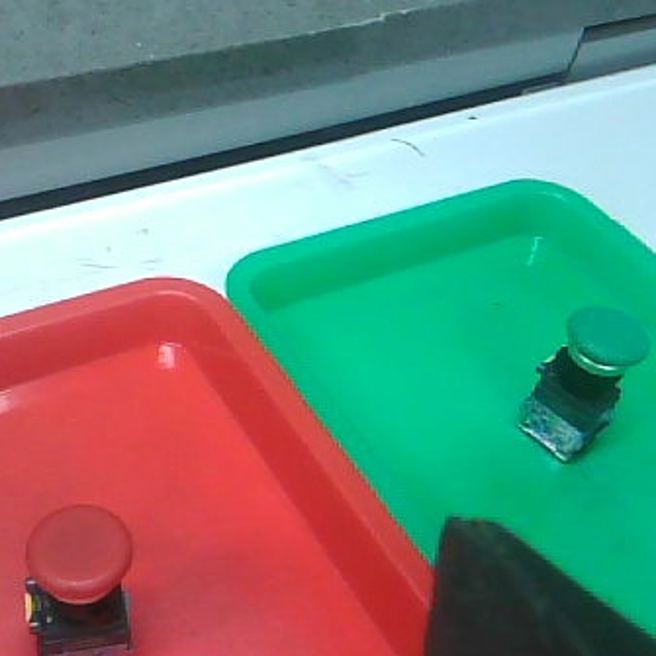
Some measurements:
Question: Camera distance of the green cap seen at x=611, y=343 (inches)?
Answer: The green cap seen at x=611, y=343 sits about 18 inches away.

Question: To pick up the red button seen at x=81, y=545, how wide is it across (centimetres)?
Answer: 4 centimetres, roughly.

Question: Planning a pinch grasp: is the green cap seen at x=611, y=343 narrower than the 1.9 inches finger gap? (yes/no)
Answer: yes

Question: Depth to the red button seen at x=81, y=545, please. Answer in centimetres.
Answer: Roughly 34 centimetres.

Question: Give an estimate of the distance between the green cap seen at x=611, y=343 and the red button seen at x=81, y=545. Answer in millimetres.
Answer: Roughly 266 millimetres.

